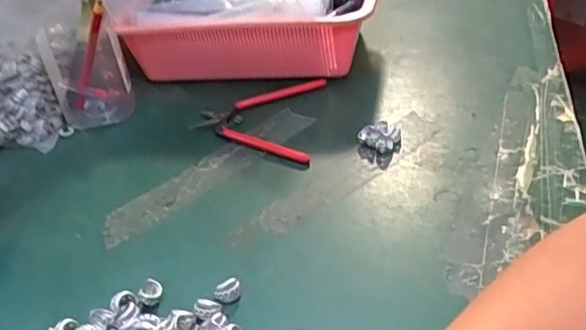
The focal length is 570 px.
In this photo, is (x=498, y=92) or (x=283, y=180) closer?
(x=283, y=180)

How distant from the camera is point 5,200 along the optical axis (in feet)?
1.626

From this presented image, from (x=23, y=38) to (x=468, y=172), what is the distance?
18.18 inches

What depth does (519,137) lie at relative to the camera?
0.494 m

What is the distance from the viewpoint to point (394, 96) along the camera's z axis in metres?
0.572

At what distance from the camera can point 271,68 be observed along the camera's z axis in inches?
24.17

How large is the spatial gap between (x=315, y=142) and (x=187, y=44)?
0.643 feet

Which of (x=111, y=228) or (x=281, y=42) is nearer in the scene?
(x=111, y=228)

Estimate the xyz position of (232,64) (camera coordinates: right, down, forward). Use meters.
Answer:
(-0.067, -0.110, 0.619)

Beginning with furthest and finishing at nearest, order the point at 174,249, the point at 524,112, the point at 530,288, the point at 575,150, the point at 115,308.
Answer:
the point at 524,112 > the point at 575,150 > the point at 174,249 > the point at 115,308 > the point at 530,288

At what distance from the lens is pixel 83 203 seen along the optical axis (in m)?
0.486

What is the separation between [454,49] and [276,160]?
28.3 cm

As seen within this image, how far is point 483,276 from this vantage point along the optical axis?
0.365 m

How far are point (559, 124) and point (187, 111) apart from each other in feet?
1.181

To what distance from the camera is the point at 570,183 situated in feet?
1.429

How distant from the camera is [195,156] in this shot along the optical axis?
20.51 inches

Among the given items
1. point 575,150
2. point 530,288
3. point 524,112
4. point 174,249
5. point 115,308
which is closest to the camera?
point 530,288

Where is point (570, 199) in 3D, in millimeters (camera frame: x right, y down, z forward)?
(205, 25, 418)

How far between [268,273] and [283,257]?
0.016 m

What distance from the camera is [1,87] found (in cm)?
55.4

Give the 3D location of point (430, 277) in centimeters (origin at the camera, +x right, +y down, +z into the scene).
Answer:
(9.0, 7.4, 37.1)

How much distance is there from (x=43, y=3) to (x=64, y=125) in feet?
0.404

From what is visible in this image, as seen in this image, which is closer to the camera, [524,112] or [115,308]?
[115,308]
